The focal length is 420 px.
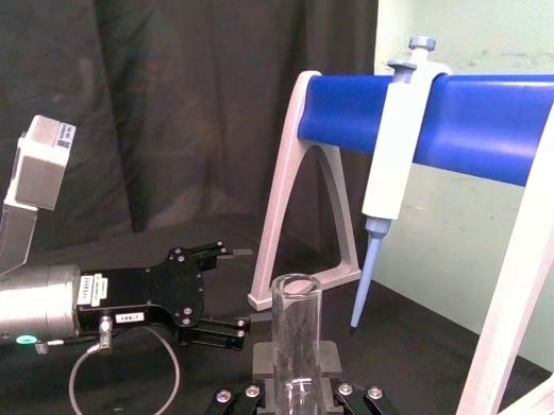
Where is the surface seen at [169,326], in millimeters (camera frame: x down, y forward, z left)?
(95, 327, 85)

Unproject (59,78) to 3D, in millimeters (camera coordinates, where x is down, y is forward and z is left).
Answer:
(-190, 606, 319)

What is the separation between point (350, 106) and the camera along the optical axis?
1.310ft

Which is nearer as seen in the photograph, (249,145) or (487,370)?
(487,370)

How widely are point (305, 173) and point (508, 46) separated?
39.7 centimetres

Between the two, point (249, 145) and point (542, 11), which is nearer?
point (542, 11)

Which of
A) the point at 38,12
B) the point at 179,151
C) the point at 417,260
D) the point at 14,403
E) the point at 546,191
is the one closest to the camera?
the point at 546,191

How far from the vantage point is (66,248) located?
682 millimetres

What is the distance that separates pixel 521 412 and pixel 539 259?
171 mm

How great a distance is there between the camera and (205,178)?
799 mm

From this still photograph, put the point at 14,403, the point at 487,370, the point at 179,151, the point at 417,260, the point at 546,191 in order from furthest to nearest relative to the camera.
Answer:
the point at 417,260 > the point at 179,151 > the point at 14,403 > the point at 487,370 > the point at 546,191

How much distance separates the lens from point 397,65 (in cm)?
30.7

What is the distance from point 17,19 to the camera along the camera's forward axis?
55.8cm

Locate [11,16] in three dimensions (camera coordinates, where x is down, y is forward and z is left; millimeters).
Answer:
(-257, 553, 356)

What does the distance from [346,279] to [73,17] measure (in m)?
0.535

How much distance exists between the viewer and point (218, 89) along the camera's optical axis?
0.747m

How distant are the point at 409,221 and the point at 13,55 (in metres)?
0.737

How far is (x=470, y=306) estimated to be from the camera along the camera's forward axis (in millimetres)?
790

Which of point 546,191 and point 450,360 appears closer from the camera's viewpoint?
point 546,191

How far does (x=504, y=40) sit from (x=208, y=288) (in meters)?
0.568

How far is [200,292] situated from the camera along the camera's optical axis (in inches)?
13.25

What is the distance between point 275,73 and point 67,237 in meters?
0.466

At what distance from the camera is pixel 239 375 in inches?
15.70
